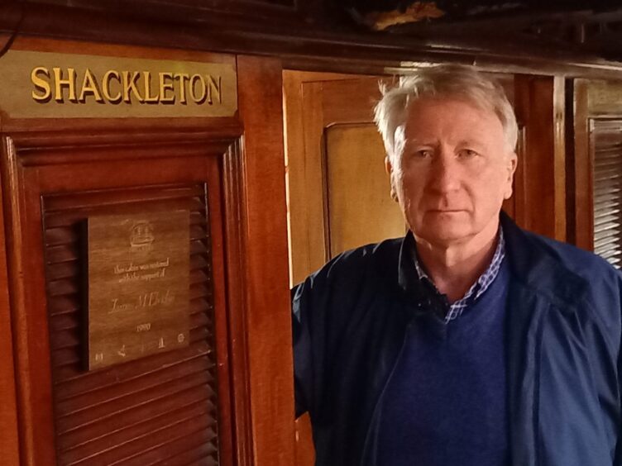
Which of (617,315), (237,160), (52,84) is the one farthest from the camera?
(617,315)

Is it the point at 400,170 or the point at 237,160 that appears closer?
the point at 237,160

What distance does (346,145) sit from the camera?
2.04 meters

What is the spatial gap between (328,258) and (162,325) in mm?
1051

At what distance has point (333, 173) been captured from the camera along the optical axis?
2061 mm

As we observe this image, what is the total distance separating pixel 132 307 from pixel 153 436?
18 centimetres

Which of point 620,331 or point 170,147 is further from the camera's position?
point 620,331

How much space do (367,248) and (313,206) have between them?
53 cm

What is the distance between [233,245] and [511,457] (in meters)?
0.54

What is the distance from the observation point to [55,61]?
90 centimetres

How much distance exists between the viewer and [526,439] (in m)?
1.23

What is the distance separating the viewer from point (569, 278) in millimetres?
1327

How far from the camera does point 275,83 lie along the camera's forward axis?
1.16m

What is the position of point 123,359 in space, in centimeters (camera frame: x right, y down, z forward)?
(-23, 15, 100)

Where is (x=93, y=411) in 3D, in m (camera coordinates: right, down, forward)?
(-0.26, 0.21, 0.97)

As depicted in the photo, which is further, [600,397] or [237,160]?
[600,397]

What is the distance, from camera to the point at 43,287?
0.90 m

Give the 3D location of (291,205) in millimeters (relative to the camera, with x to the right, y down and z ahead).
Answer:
(-48, -69, 2029)

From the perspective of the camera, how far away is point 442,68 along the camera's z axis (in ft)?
4.41

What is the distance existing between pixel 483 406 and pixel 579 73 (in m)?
0.98

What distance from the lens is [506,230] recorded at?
1.41 m

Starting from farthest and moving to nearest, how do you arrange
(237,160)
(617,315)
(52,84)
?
(617,315)
(237,160)
(52,84)

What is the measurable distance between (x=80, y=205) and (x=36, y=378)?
201mm
